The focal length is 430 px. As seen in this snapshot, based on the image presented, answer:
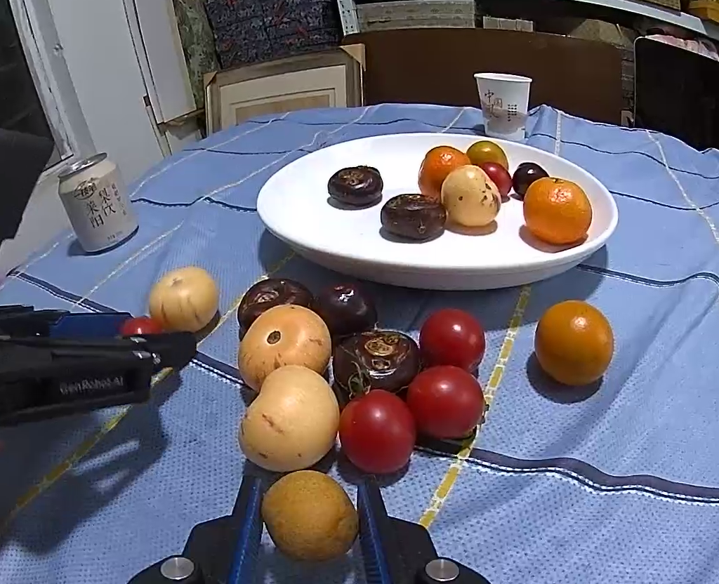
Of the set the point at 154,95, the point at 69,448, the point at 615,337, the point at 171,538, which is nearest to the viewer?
the point at 171,538

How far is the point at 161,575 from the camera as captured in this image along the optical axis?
0.201 ft

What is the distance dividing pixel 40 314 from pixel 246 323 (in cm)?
11.4

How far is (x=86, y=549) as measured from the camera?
0.125 meters

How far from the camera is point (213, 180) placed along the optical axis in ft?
1.572

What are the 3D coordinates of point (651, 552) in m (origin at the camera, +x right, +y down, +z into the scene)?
(0.109, 0.084, 0.108)

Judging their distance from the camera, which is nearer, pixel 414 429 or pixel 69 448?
pixel 414 429

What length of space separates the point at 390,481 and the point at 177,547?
0.084m

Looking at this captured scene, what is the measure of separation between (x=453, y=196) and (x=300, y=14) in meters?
1.495

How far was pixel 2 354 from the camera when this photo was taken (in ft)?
0.340

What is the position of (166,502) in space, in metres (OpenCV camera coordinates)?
(-0.077, 0.083, 0.146)

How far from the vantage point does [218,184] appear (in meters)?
0.463

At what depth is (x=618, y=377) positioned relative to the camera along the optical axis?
177 mm

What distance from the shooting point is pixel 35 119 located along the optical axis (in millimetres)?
1067

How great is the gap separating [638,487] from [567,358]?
6.2cm

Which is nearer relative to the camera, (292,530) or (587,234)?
(292,530)

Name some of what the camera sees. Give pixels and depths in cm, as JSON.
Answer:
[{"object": "small brown-yellow fruit", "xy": [309, 515], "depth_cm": 9.8}, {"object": "lone orange", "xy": [573, 343], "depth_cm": 16.6}]

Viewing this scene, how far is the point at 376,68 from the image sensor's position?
131.2cm
